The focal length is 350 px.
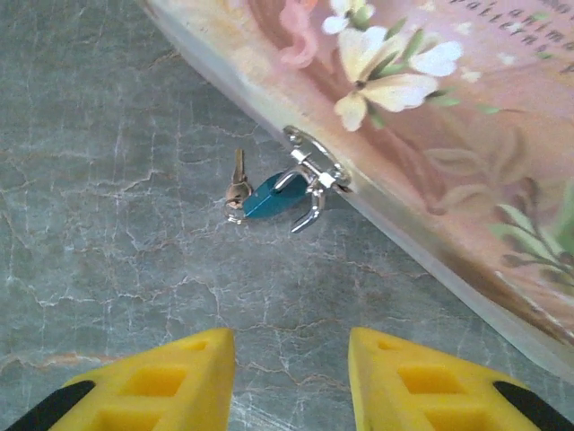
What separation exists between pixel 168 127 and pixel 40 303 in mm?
117

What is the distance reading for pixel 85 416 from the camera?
0.180ft

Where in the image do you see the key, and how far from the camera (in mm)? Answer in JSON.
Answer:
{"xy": [238, 182], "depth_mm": 177}

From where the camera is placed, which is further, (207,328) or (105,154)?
(105,154)

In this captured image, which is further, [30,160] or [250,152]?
[30,160]

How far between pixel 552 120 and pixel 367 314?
0.357ft

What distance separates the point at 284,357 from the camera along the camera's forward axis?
6.40 inches

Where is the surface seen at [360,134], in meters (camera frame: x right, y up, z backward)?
(0.017, 0.018, -0.083)

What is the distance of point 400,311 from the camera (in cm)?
15.7

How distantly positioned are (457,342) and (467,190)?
0.102 m

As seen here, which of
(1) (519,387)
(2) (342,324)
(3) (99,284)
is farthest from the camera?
(3) (99,284)

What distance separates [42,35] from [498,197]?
0.255m

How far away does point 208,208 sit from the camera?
0.177 m

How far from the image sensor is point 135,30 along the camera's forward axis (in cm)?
19.7

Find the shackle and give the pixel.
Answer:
[309,215]

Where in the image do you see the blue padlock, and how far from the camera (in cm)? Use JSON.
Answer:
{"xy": [270, 200], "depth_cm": 14.1}

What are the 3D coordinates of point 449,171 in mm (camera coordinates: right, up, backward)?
(36, 9, -78)

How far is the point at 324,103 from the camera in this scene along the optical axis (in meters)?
0.085

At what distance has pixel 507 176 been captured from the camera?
0.076 meters

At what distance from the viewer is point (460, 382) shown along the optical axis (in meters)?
0.064
